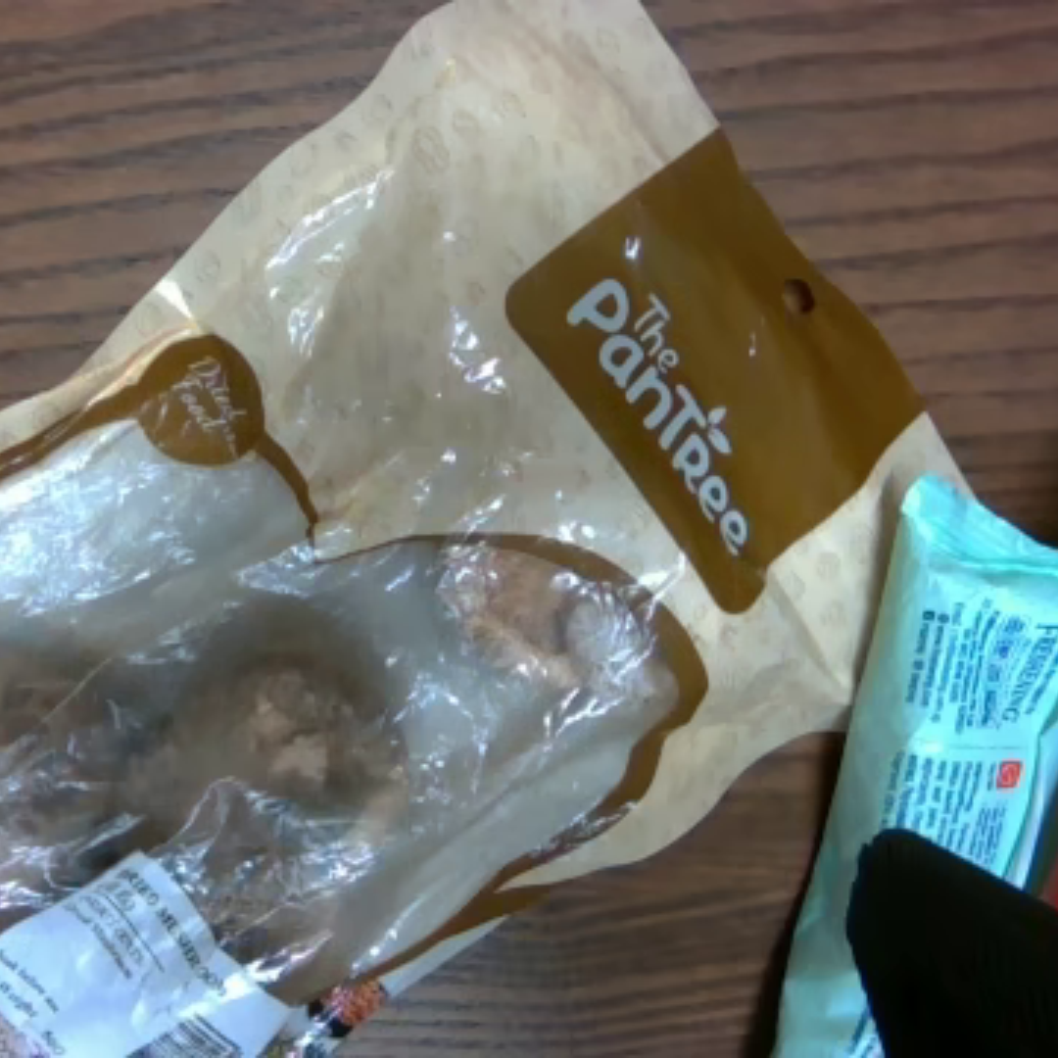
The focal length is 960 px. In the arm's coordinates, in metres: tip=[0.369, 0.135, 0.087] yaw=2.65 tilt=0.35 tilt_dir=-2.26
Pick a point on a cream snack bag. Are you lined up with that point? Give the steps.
Cream snack bag: at (312, 636)
Going straight down, the gripper lands at: (371, 691)
Gap right in the image ≈ -0.011 m
Gap up in the image ≈ 0.009 m
Image right, in the arm's axes = (cos(yaw), sin(yaw)) = (cos(2.65), sin(2.65)) = (-0.882, 0.472)
Image up, in the arm's axes = (-sin(yaw), cos(yaw)) = (-0.472, -0.882)
Move = gap right × image right + gap up × image up = -0.011 × (-0.882, 0.472) + 0.009 × (-0.472, -0.882) = (0.005, -0.013) m
Goal = tip + move = (0.369, 0.135) + (0.005, -0.013) = (0.374, 0.122) m
Length of the move = √(0.005² + (-0.013)²) = 0.014 m
Lined up (within 0.02 m)? 0.014 < 0.02, so yes
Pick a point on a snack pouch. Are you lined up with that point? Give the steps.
Snack pouch: at (1006, 650)
Going straight down, the gripper lands at: (371, 691)
Gap right in the image ≈ 0.109 m
Gap up in the image ≈ 0.008 m
Image right, in the arm's axes = (cos(yaw), sin(yaw)) = (cos(2.65), sin(2.65)) = (-0.882, 0.472)
Image up, in the arm's axes = (-sin(yaw), cos(yaw)) = (-0.472, -0.882)
Move = gap right × image right + gap up × image up = 0.109 × (-0.882, 0.472) + 0.008 × (-0.472, -0.882) = (-0.100, 0.044) m
Goal = tip + move = (0.369, 0.135) + (-0.100, 0.044) = (0.269, 0.179) m
Length of the move = √((-0.100)² + 0.044²) = 0.109 m
Lined up (within 0.02 m)? 0.109 ≥ 0.02, so no
